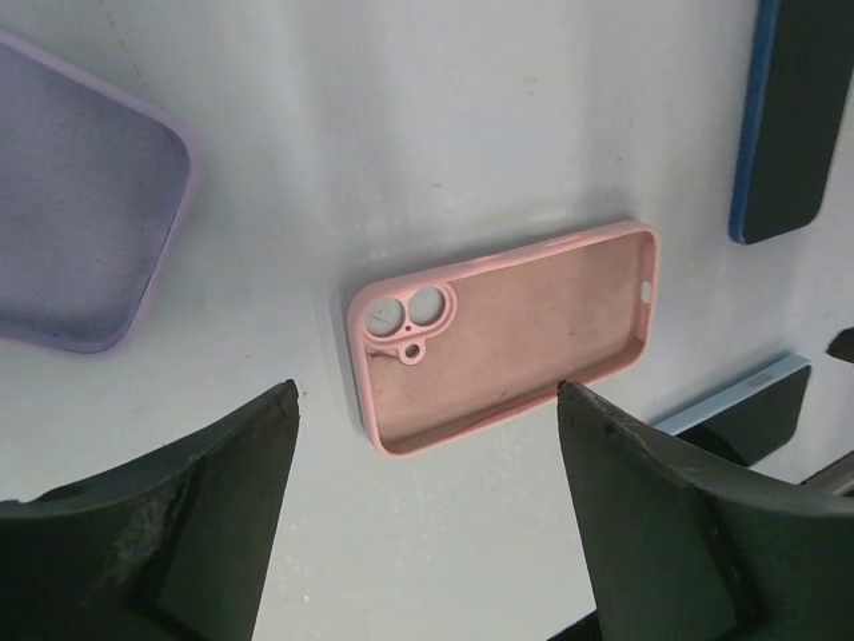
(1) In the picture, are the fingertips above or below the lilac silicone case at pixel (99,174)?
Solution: Below
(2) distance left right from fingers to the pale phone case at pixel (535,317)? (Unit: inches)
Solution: 2 inches to the right
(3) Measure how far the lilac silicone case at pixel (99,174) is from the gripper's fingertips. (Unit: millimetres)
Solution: Approx. 107 millimetres
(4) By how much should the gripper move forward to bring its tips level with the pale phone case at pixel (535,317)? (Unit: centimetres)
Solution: Approx. 7 centimetres
